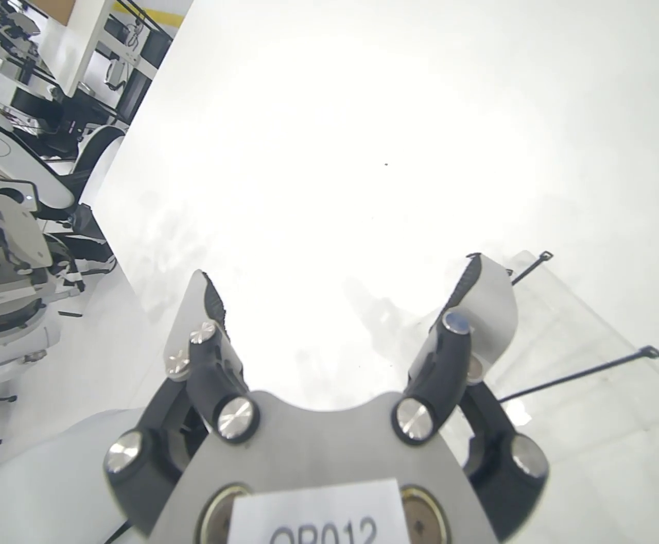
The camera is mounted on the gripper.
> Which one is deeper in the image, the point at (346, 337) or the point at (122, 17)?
The point at (122, 17) is deeper.
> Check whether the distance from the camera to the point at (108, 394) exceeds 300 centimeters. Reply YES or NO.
NO
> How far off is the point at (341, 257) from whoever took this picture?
About 23 centimeters.
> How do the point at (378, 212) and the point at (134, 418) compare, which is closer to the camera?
Should be the point at (378, 212).
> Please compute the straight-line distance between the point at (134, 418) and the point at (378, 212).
It's about 57 centimeters.
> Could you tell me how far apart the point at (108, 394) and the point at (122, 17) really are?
They're about 297 centimeters apart.
